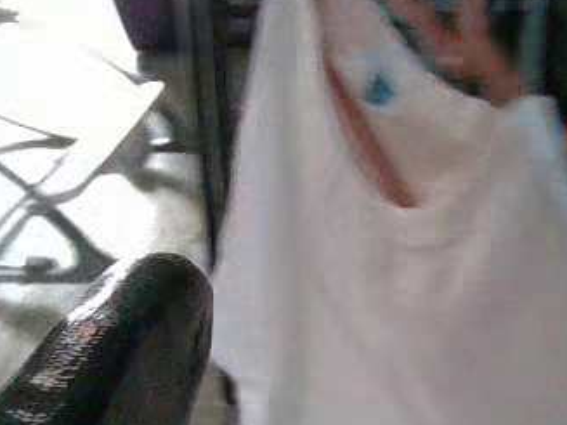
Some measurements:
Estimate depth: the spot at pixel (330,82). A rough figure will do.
14 in.
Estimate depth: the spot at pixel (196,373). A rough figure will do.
4 in.
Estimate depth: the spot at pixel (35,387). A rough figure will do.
3 in.
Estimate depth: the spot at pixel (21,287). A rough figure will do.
46 in.
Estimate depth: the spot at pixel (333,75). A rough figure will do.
14 in.
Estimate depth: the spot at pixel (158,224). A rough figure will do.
51 in.
